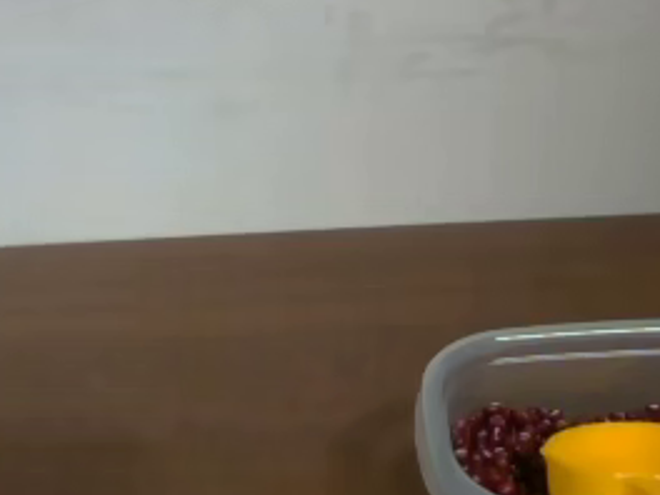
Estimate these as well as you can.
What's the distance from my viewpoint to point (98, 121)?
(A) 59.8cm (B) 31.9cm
(A) 59.8cm
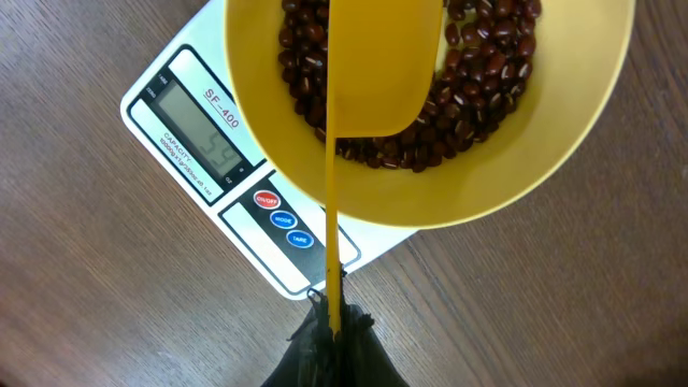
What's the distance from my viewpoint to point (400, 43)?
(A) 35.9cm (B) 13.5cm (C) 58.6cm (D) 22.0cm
(B) 13.5cm
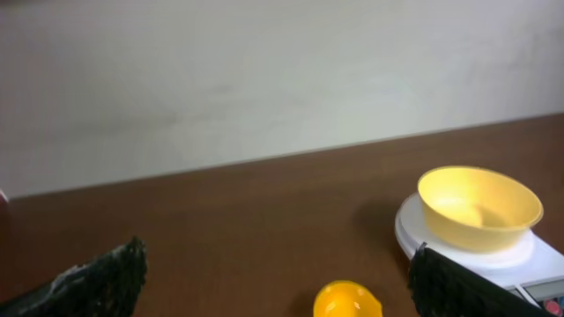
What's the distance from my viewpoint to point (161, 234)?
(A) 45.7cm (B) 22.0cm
(A) 45.7cm
